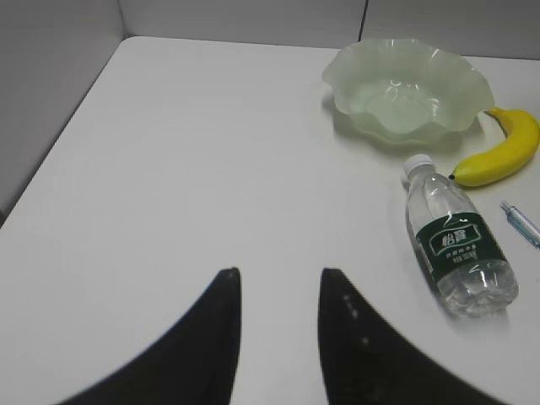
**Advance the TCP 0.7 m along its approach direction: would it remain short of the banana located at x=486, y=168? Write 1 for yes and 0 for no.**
0

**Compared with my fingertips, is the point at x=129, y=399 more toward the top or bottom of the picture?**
The point at x=129, y=399 is closer to the bottom edge than the fingertips.

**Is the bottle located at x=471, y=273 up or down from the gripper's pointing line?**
In the tool frame, the vertical direction toward the bottle located at x=471, y=273 is down.

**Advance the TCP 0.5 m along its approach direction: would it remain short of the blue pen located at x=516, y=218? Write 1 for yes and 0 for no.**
0

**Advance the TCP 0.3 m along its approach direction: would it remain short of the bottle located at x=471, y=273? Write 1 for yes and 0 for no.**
0

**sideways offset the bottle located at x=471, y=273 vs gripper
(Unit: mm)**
From here, 165 mm to the right.

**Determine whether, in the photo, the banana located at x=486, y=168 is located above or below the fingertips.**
The banana located at x=486, y=168 appears above the fingertips in the photo.

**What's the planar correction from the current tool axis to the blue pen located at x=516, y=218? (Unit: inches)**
It's 10.3 in to the right and 4.7 in down.

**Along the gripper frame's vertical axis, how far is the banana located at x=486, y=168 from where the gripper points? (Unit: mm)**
The up/down offset of the banana located at x=486, y=168 from the tool axis, in the gripper frame, is 74 mm down.

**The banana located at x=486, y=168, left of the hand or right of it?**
I'd say right.

